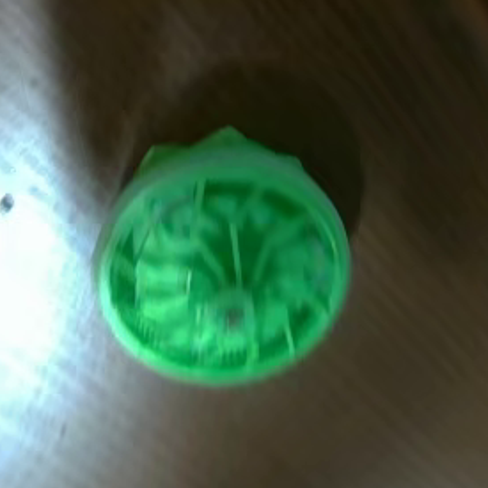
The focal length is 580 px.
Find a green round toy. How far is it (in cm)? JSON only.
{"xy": [220, 258], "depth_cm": 11.2}
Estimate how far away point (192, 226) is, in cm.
11.0
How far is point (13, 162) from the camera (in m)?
0.125
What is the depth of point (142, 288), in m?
0.114
